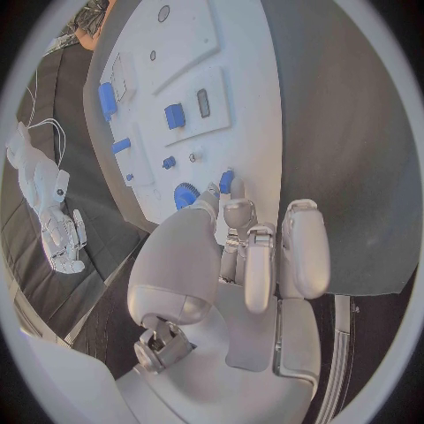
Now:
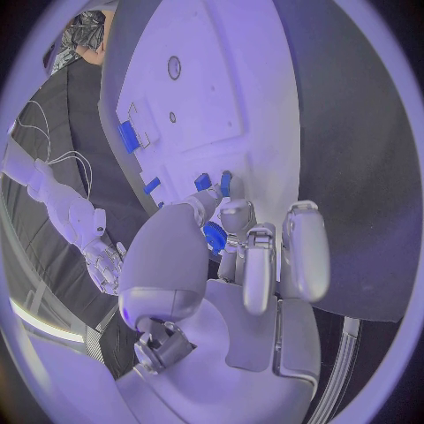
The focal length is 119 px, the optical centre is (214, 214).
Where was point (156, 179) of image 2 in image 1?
[127, 140]
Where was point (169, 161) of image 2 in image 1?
[142, 113]
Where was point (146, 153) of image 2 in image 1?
[121, 116]
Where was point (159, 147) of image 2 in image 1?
[134, 102]
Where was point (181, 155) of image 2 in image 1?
[155, 100]
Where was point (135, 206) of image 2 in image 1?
[108, 204]
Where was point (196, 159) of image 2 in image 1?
[170, 96]
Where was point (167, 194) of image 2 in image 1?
[136, 159]
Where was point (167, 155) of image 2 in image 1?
[141, 108]
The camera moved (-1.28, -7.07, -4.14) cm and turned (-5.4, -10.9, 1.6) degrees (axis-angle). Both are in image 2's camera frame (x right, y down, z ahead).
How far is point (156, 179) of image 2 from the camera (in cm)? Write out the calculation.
In image 1: (127, 140)
Lens distortion: too large to triangulate
Estimated depth ≈ 24.6 cm
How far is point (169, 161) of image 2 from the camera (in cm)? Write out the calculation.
In image 1: (142, 113)
Lens distortion: too large to triangulate
Estimated depth ≈ 20.5 cm
